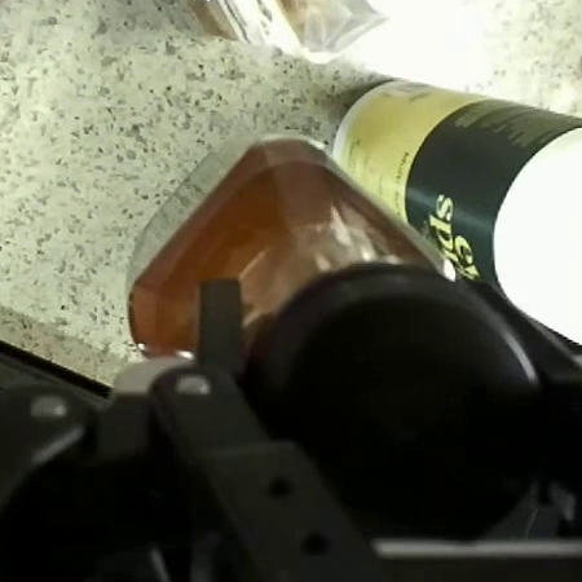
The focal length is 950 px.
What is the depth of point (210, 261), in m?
0.204
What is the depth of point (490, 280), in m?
0.383
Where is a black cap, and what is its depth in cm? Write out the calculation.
Location: (389, 391)
Edge pixels: (304, 290), (513, 499)
Span in pixels = √((513 - 304)² + (499 - 290)²) = 296 px
Physical span ≈ 4.3 cm
Distance from the camera = focal length · physical span / span in pixels = 950 · 4.3 / 296 = 13.8 cm
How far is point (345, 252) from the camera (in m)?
0.184
